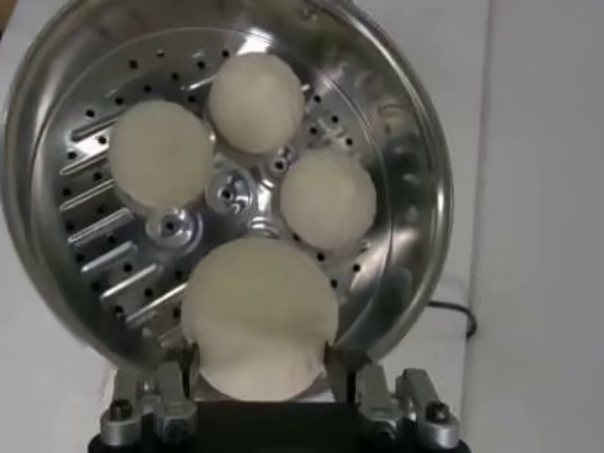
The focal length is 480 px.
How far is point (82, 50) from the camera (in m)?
0.329
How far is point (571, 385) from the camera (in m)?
0.511
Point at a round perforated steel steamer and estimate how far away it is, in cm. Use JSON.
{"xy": [136, 44], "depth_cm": 37.4}
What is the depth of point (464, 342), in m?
0.558
